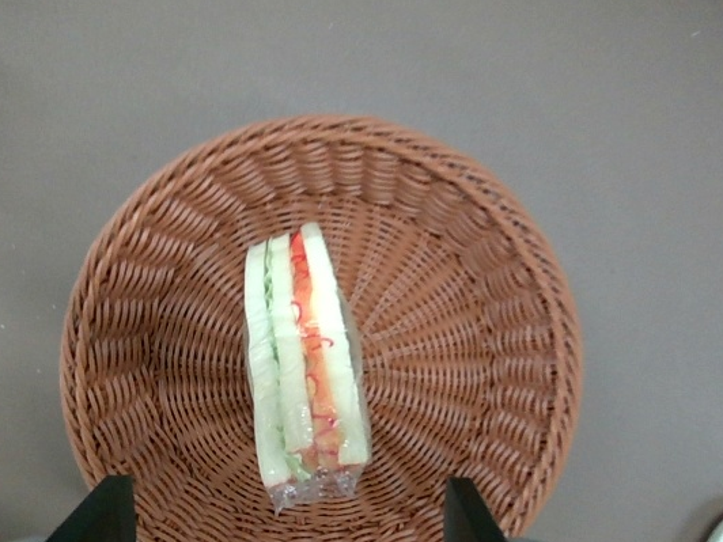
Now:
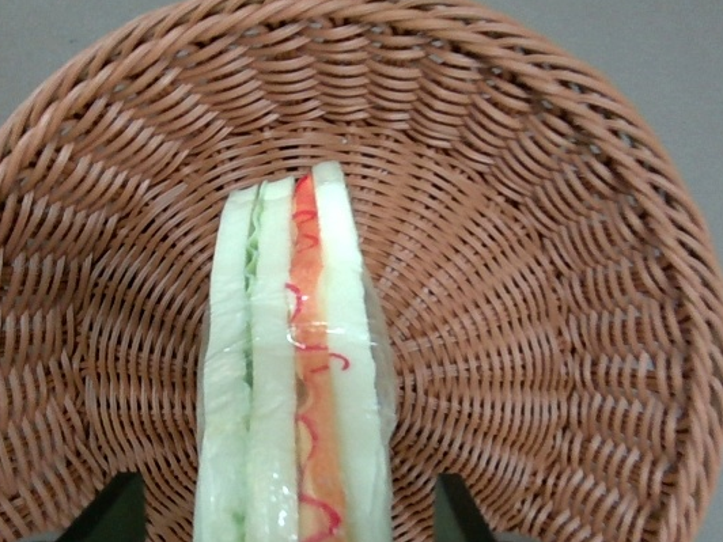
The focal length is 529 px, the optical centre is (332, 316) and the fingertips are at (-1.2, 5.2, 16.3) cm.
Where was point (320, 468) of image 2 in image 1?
[321, 397]
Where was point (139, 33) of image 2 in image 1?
[190, 159]
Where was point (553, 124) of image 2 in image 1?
[447, 188]
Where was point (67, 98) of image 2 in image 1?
[148, 202]
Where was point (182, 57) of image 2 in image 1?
[215, 170]
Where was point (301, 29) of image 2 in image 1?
[286, 147]
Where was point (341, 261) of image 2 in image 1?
[324, 285]
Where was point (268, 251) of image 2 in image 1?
[278, 283]
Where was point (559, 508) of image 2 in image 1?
[492, 440]
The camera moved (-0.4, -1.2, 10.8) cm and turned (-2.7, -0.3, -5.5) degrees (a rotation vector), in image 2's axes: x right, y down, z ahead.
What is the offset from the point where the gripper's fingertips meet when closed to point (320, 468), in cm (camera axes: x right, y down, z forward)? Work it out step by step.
In image 1: (321, 397)
Lens distortion: small
Corrected for the turn = (321, 397) rotated by (2.7, 0.3, 5.5) degrees = (317, 370)
Shift in y = 370 − 468 = -98 px
Pixels from centre = 370 − 316 = 54 px
Depth = (focal length × move down − pixels from centre × move ahead) ÷ shift = (529 × (-1.2) − 54 × 10.8) ÷ (-98) = (-634.8 − 583.2) ÷ (-98) = -1218 ÷ (-98) = 12.4 cm
Right of the camera = (x − centre x) × depth ÷ focal length = (320 − 332) × 12.4 ÷ 529 = -0.3 cm
Down from the camera = (y − centre y) × depth ÷ focal length = (468 − 316) × 12.4 ÷ 529 = 3.6 cm
From the fingertips = (right, down, depth) − fingertips = (-0.3, 3.6, 12.4) − (-1.2, 5.2, 16.3) = (0.9, -1.6, -3.9) cm
Between the fingers? no
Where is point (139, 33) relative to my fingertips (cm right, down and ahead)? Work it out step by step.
In image 1: (190, 159)
Lens distortion: small
Corrected for the turn = (190, 159) rotated by (2.7, 0.3, 5.5) degrees = (208, 119)
Shift in y = 119 − 33 = 86 px
Pixels from centre = 119 − 316 = -197 px
Depth = (focal length × move down − pixels from centre × move ahead) ÷ shift = (529 × (-1.2) − (-197) × 10.8) ÷ 86 = (-634.8 − (-2127.6)) ÷ 86 = 1492.8 ÷ 86 = 17.4 cm
Right of the camera = (x − centre x) × depth ÷ focal length = (139 − 332) × 17.4 ÷ 529 = -6.3 cm
Down from the camera = (y − centre y) × depth ÷ focal length = (33 − 316) × 17.4 ÷ 529 = -9.3 cm
From the fingertips = (right, down, depth) − fingertips = (-6.3, -9.3, 17.4) − (-1.2, 5.2, 16.3) = (-5.1, -14.5, 1.1) cm
Between the fingers? no
